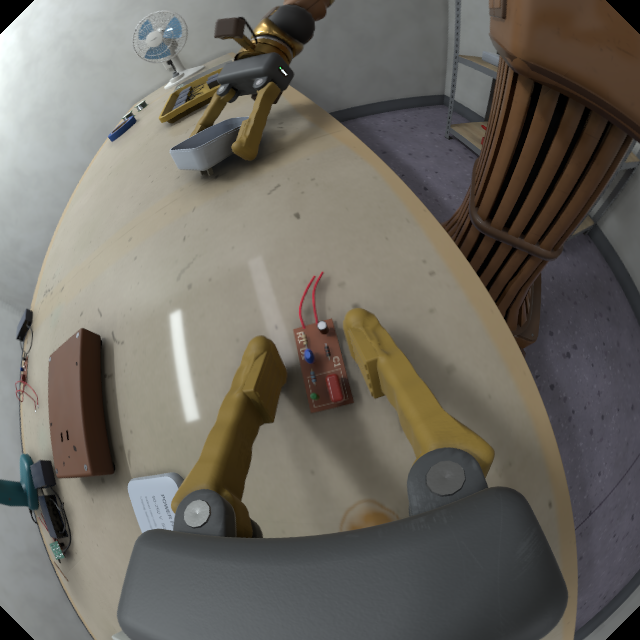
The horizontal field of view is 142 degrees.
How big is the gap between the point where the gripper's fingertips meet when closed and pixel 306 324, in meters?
0.023

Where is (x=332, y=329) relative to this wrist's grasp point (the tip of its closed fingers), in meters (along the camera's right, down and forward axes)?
(0.011, -0.009, 0.013)

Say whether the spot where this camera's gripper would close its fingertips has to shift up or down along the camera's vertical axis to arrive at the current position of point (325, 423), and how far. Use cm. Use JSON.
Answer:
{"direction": "down", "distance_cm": 4.2}

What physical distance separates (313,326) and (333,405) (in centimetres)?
4.7

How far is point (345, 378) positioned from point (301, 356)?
28mm

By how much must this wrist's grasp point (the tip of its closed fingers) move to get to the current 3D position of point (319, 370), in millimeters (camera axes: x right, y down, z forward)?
(3, 13, 6)

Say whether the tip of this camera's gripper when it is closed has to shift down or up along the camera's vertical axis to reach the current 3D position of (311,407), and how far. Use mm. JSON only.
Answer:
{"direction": "down", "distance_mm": 33}

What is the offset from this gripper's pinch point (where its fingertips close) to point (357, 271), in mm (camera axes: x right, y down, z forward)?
(27, -45, 26)

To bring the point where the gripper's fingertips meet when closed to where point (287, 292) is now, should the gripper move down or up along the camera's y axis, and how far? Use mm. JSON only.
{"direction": "up", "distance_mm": 32}

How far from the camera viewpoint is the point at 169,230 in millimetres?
217

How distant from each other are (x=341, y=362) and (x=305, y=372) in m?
0.021

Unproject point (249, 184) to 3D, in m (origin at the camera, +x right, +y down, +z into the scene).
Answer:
(-0.067, -0.128, 0.215)

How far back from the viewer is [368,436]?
12.6 centimetres

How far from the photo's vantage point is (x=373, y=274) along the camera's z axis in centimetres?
15.8

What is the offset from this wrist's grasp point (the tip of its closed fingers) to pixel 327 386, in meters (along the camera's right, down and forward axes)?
(0.007, 0.020, -0.005)

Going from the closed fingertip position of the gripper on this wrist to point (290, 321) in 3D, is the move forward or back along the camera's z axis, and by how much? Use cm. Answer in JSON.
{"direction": "forward", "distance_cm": 2.2}

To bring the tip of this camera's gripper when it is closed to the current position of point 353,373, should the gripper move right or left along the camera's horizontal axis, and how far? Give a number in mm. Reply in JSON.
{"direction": "right", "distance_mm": 22}

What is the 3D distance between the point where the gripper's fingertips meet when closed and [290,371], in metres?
0.023

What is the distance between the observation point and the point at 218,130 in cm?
24.2

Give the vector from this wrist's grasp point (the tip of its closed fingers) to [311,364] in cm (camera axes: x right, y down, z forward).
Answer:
(-0.1, 1.0, 0.8)
